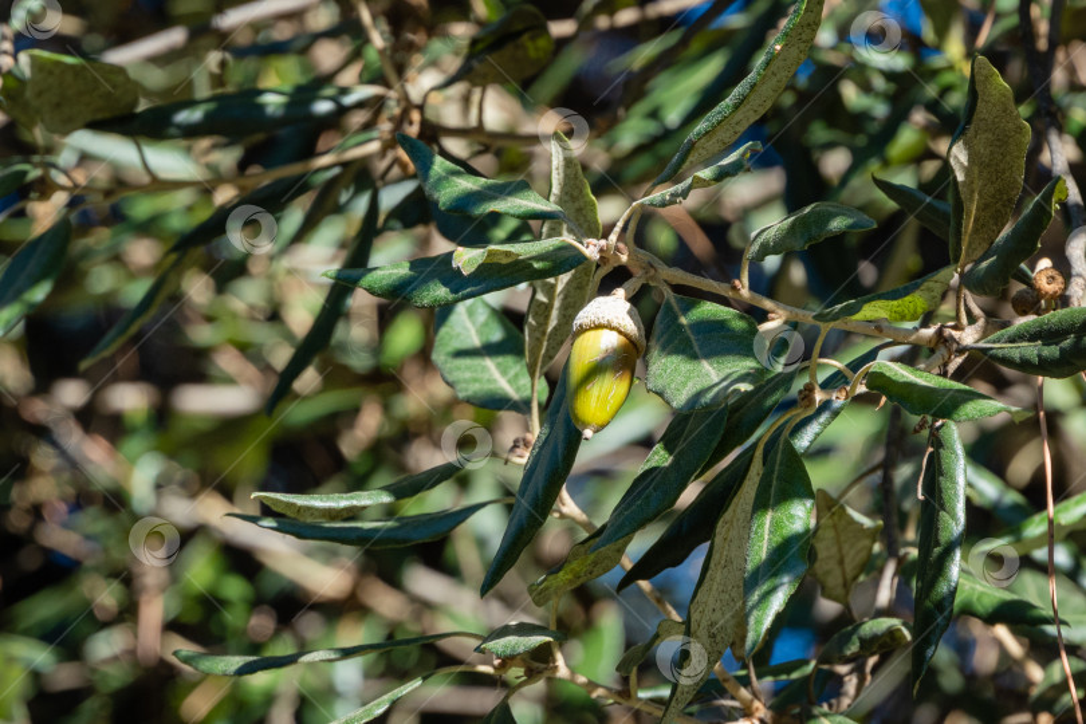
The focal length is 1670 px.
Does the gap between the lens and the acorn @ <602, 361> exceed 20 inches?
No
Does the green leaf @ <299, 656> or pixel <1049, 330> sit farther from the camera?
The green leaf @ <299, 656>
In three-dimensional space, how far apart are the acorn cap @ <612, 319> and the green leaf @ <299, 656>?
Approximately 4 inches
Please tell me the depth of pixel <780, 528> as seen from the camera.
Approximately 11 inches
At what distance from the camera does the acorn cap @ <612, 319> appear?
Approximately 11 inches
What's the depth of pixel <705, 342> in this frame?
Approximately 11 inches
Need depth of pixel <940, 601> from the camera.
Approximately 11 inches
